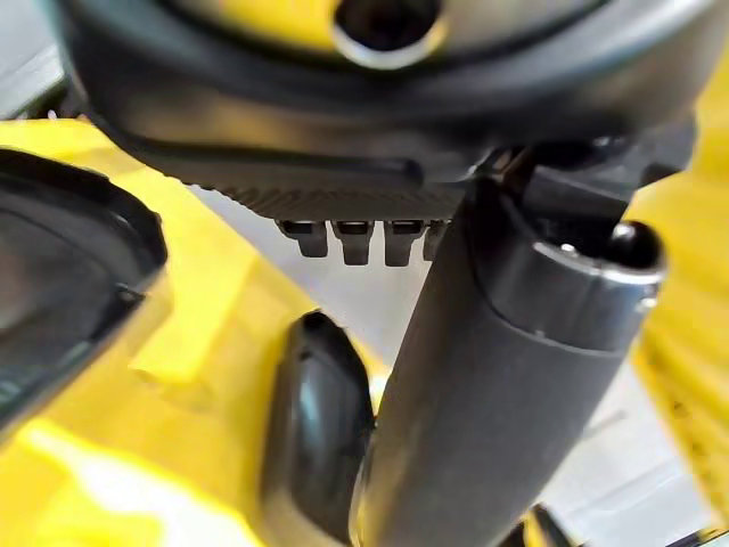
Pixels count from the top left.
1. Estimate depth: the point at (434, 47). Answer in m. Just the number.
0.044
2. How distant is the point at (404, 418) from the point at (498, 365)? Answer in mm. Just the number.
27
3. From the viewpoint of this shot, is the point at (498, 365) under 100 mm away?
Yes
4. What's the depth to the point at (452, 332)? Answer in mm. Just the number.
65
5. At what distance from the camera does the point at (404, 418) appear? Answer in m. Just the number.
0.077
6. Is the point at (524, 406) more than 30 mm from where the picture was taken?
Yes
